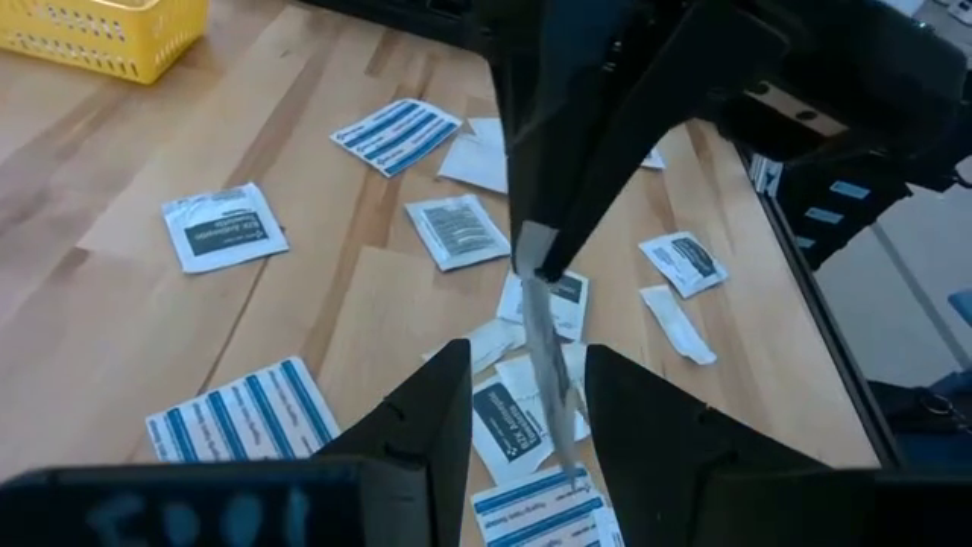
Question: How far to the left or right of where the gripper is pointing is the striped strip at x=254, y=388? Use m. A rough figure will do.
Answer: Left by 0.11 metres.

Question: Give me the side offset to the white packet at x=220, y=222, measured from the fingertips. Use m. A rough figure will do.
Answer: Left by 0.16 metres.

Question: lateral offset of the small packet at x=676, y=252 from the gripper fingers? Use m. A rough figure will do.
Answer: Right by 0.12 metres.

Question: For the hand to aim right at the striped strip at x=254, y=388, up or down according to its camera?
Answer: Down.

